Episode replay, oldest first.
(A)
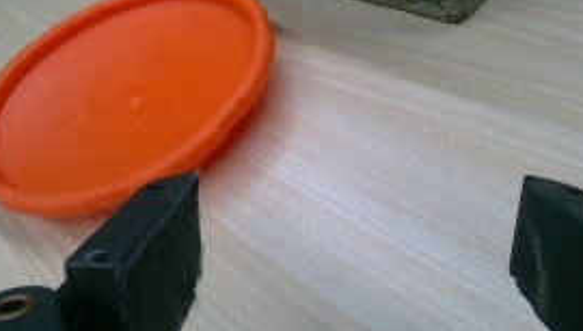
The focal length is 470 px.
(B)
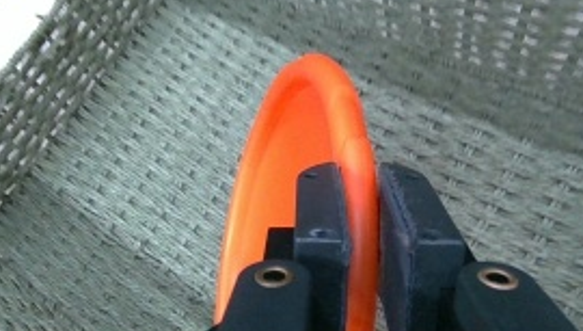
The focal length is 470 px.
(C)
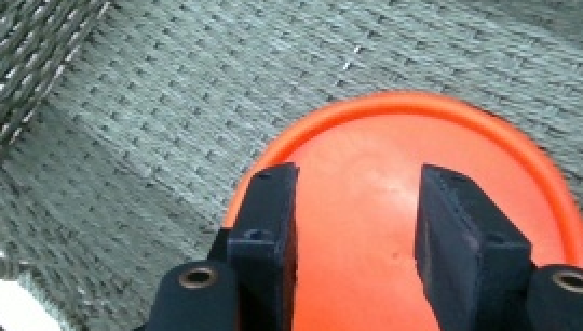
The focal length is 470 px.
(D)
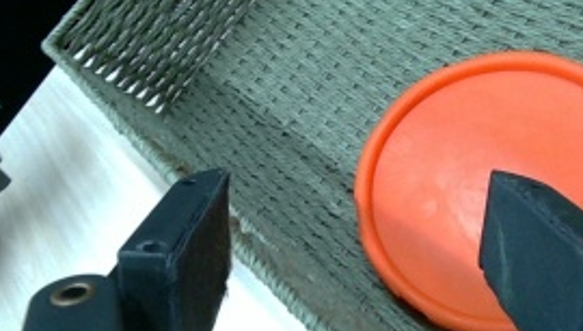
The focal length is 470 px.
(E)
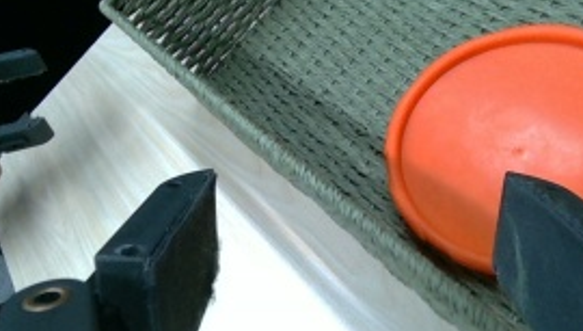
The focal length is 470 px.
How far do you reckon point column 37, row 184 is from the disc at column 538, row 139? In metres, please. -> about 0.485 m
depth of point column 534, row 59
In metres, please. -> about 0.267 m
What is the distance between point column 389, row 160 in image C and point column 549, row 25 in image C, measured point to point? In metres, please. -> about 0.104 m
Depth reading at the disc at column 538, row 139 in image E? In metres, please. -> about 0.247 m
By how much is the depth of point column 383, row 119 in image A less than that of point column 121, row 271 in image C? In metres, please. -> 0.079 m
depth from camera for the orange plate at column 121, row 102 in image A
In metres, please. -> about 0.237 m
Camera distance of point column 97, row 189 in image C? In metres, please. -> about 0.297 m
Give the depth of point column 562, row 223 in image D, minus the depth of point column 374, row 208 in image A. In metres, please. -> -0.091 m
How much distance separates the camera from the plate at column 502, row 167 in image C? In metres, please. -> about 0.192 m
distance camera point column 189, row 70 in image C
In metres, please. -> about 0.296 m
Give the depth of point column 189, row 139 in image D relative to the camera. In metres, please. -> about 0.388 m
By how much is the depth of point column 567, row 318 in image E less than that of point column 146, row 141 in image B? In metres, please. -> 0.254 m
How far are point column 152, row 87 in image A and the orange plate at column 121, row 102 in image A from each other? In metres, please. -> about 0.017 m
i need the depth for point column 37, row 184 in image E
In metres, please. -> about 0.512 m
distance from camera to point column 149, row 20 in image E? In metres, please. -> about 0.373 m
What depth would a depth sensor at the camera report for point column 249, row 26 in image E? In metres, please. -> about 0.429 m
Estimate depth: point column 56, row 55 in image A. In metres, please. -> about 0.261 m
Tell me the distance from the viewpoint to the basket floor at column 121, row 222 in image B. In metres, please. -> about 0.311 m
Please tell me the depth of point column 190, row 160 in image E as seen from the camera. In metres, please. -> about 0.408 m
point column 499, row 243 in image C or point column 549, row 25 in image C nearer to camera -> point column 499, row 243 in image C
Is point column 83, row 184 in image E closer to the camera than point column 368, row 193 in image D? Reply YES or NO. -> NO
